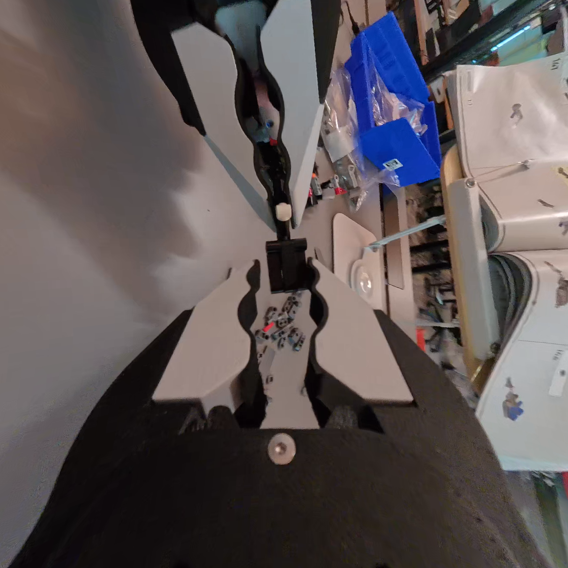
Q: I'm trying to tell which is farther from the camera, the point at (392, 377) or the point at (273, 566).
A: the point at (392, 377)
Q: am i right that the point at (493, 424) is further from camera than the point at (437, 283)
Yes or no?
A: no
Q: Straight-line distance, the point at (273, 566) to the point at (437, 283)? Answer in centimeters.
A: Estimated: 425.2 cm.
